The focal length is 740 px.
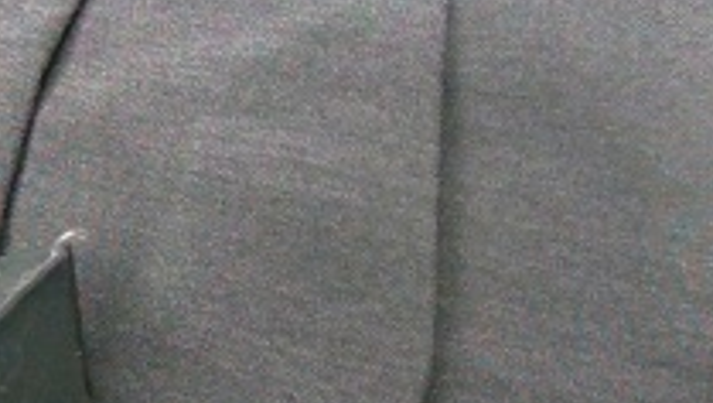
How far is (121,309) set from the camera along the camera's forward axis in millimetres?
95

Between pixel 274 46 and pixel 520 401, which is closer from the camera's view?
pixel 520 401

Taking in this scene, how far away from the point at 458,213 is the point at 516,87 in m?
0.02

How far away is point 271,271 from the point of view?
0.314 ft

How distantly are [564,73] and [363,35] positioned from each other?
3.1cm

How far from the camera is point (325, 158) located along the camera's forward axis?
0.10m

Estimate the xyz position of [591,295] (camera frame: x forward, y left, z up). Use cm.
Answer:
(9.4, -3.0, -1.2)

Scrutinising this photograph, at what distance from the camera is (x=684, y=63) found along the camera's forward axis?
110 millimetres

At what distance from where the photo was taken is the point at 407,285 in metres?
0.10

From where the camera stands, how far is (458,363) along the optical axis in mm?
92

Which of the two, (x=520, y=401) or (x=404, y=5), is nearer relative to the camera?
(x=520, y=401)

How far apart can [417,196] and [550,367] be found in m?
0.03

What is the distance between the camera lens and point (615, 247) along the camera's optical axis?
0.315ft

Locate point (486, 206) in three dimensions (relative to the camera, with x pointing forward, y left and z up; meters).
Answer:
(0.100, -0.018, -0.001)

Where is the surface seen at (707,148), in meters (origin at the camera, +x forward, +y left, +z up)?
(0.101, -0.049, 0.007)

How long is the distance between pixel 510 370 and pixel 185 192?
0.158 ft

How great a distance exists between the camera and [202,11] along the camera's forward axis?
117 mm

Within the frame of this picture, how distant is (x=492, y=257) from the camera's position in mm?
97

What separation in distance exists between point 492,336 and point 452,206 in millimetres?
18

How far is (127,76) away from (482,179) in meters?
0.05

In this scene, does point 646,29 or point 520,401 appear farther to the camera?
point 646,29
